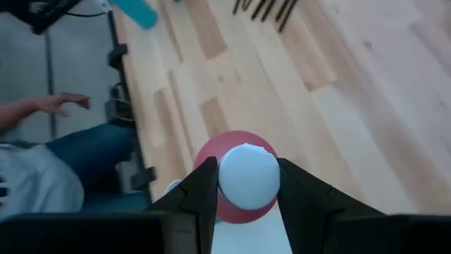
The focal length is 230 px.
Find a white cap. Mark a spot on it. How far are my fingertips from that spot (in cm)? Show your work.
Where the fingertips would meet: at (247, 166), depth ~ 10.9 cm
White cap: at (249, 171), depth ~ 9.6 cm
Ahead = object depth - fingertip depth = 9.6 - 10.9 = -1.3 cm
Right of the fingertips ~ 0.0 cm
Down from the fingertips ~ 0.0 cm
Distance = sqrt(ahead**2 + right**2 + down**2) = sqrt((-1.3)**2 + 0.0**2 + 0.0**2) = 1.3 cm
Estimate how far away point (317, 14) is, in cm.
37.1
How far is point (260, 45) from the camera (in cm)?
40.0
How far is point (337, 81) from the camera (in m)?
0.337
